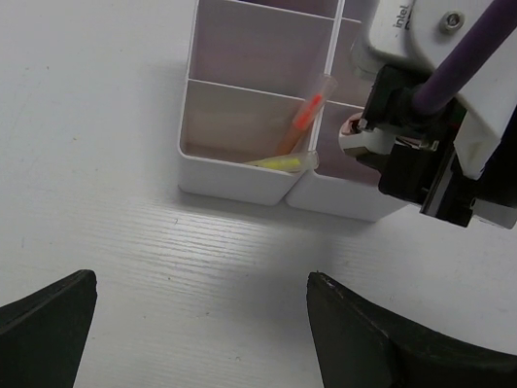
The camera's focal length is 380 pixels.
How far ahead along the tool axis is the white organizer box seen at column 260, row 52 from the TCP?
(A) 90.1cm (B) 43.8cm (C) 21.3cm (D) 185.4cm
C
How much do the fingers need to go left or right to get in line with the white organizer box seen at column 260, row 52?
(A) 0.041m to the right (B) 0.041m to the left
A
